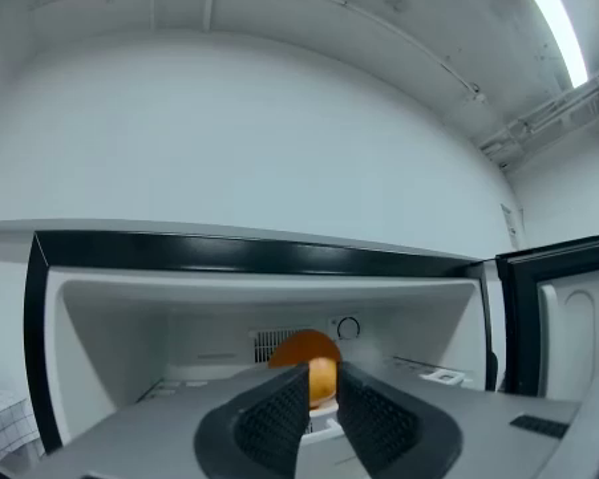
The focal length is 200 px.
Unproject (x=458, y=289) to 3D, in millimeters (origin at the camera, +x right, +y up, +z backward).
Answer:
(176, -53, -177)

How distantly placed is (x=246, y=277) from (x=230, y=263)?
1.2cm

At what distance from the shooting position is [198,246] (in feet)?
0.34

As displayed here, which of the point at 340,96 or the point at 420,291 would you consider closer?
the point at 420,291

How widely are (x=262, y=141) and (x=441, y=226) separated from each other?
1.11 meters

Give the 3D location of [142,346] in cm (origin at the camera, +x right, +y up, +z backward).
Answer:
(-17.0, -10.8, -16.8)

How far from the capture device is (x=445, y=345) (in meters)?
0.19

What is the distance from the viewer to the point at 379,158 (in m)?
1.07

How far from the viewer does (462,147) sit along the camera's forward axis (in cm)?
157.7

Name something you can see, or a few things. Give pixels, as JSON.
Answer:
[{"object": "orange food", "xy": [299, 349]}, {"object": "long fluorescent tube light", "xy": [554, 21]}, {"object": "fridge", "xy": [120, 321]}]

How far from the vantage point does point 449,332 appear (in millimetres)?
193

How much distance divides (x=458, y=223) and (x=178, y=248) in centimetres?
156.3

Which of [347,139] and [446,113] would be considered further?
[446,113]

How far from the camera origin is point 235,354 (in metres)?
0.26

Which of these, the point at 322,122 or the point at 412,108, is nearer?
the point at 322,122

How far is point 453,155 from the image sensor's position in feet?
4.68

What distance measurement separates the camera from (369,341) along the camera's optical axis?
0.32 metres

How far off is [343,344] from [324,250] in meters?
0.26
